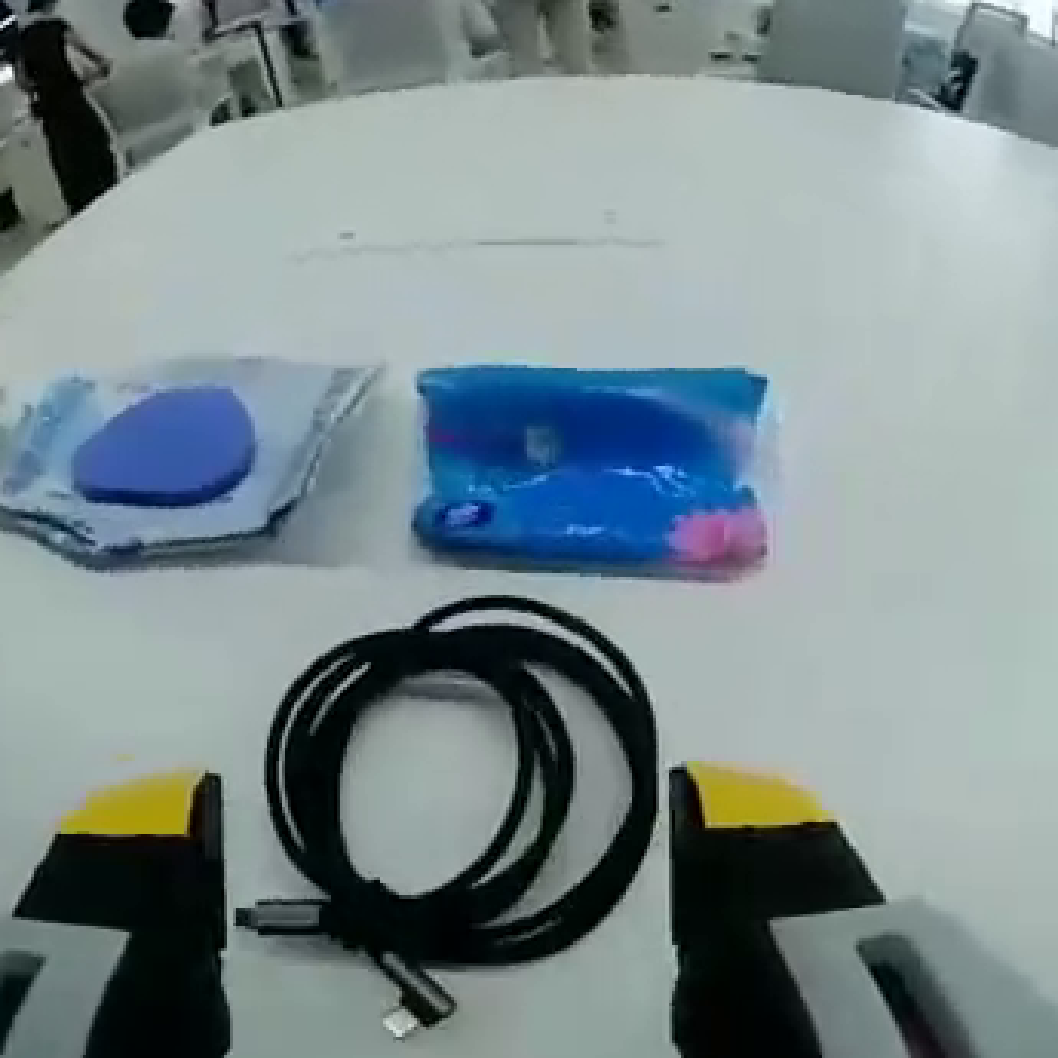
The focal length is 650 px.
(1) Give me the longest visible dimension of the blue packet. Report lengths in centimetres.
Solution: 12.1
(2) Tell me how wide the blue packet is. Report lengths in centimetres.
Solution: 7.3
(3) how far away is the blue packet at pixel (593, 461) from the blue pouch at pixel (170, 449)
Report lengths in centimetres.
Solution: 19.4
